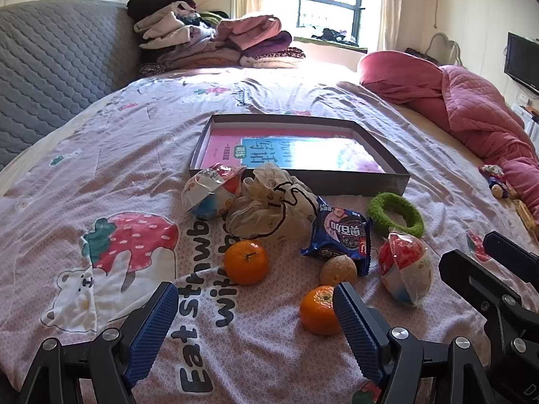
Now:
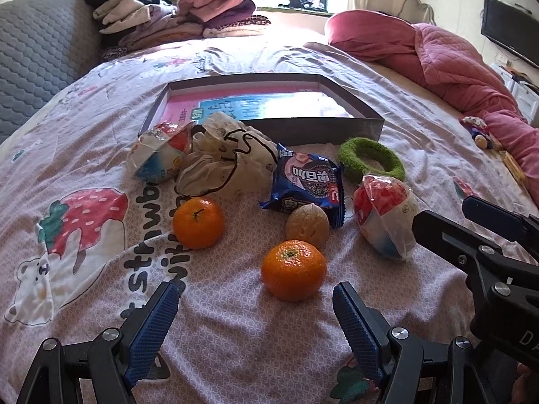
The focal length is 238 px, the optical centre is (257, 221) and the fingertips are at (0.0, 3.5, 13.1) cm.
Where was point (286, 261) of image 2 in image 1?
[322, 303]
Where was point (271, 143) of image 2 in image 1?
[312, 196]
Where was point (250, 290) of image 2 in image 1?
[288, 324]
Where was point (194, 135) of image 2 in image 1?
[244, 179]
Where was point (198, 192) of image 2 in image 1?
[248, 235]
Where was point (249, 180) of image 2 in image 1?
[293, 229]
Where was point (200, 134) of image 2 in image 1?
[250, 179]
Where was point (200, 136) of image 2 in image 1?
[250, 181]
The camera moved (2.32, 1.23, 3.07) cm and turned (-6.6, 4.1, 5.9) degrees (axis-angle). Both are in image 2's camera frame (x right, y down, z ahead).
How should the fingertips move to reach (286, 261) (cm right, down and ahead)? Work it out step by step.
Same point in image 1: (322, 303)
Lens distortion: too large to triangulate
Depth by eye ≈ 13.9 cm
Right of the camera = (x − centre x) × depth ÷ focal length = (286 − 257) × 13.9 ÷ 238 = 1.7 cm
Down from the camera = (y − centre y) × depth ÷ focal length = (261 − 221) × 13.9 ÷ 238 = 2.3 cm
Offset = (right, down, depth) − fingertips = (1.7, 2.3, 13.9) − (0.0, 3.5, 13.1) = (1.7, -1.2, 0.8) cm
Would the fingertips close on that exact spot? maybe
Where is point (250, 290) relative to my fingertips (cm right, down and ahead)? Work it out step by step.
Same point in image 1: (288, 324)
Lens distortion: too large to triangulate
Depth by eye ≈ 15.1 cm
Right of the camera = (x − centre x) × depth ÷ focal length = (250 − 257) × 15.1 ÷ 238 = -0.4 cm
Down from the camera = (y − centre y) × depth ÷ focal length = (290 − 221) × 15.1 ÷ 238 = 4.4 cm
Offset = (right, down, depth) − fingertips = (-0.4, 4.4, 15.1) − (0.0, 3.5, 13.1) = (-0.4, 0.9, 2.0) cm
Would the fingertips close on that exact spot? no
